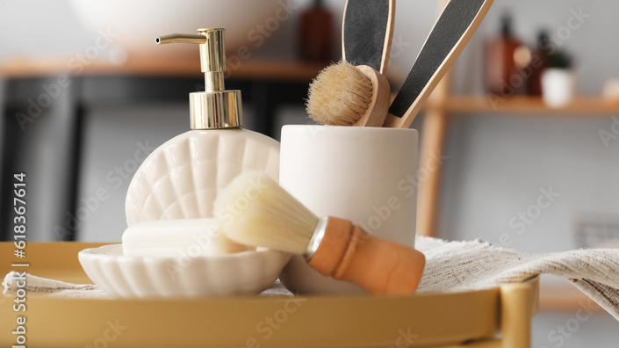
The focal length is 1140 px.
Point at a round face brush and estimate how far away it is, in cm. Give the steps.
Pixel: (315, 237)
Opposite edges: (217, 197), (419, 281)
Size in pixels = √((419 − 217)² + (281 − 197)²) = 219 px
True size ≈ 11.7 cm
Depth = focal length × true size / size in pixels = 1140 × 11.7 / 219 = 60.9 cm
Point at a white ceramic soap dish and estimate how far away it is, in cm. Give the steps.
Pixel: (181, 273)
Opposite edges: (86, 273), (279, 273)
Size in pixels = 279 − 86 = 193 px
True size ≈ 10.1 cm
Depth = focal length × true size / size in pixels = 1140 × 10.1 / 193 = 59.7 cm
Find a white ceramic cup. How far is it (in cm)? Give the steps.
Pixel: (350, 187)
Opposite edges: (308, 293), (373, 127)
Size in pixels = √((373 − 308)² + (293 − 127)²) = 178 px
True size ≈ 10.3 cm
Depth = focal length × true size / size in pixels = 1140 × 10.3 / 178 = 66.0 cm
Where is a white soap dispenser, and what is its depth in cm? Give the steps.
Pixel: (200, 148)
Opposite edges: (170, 218), (223, 28)
Size in pixels = √((223 − 170)² + (218 − 28)²) = 197 px
True size ≈ 12.4 cm
Depth = focal length × true size / size in pixels = 1140 × 12.4 / 197 = 71.8 cm
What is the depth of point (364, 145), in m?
0.659
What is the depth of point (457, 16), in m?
0.685
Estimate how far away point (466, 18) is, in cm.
67.6
